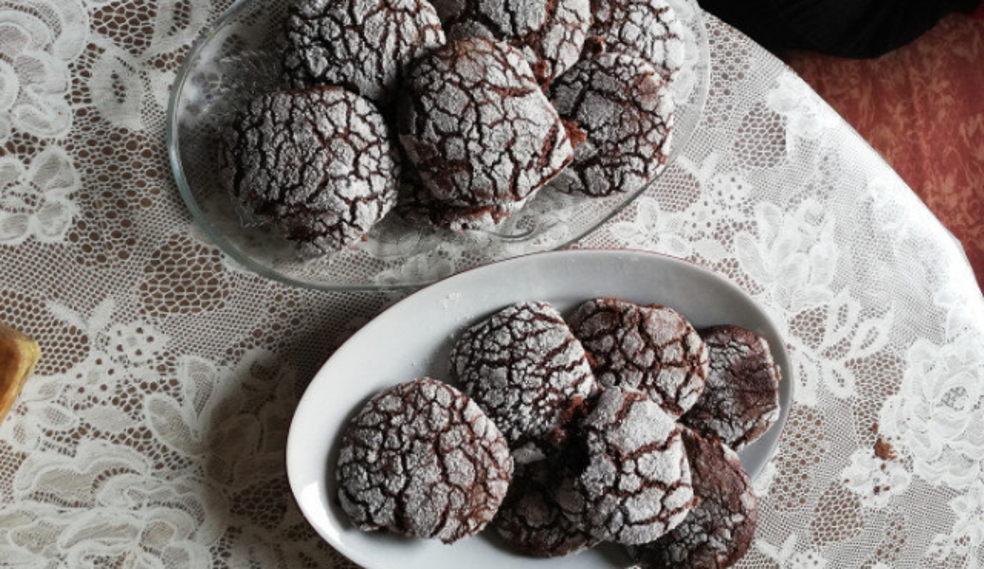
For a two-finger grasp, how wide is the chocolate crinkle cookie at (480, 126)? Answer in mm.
68 mm.
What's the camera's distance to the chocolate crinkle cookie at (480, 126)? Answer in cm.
55.0 cm.
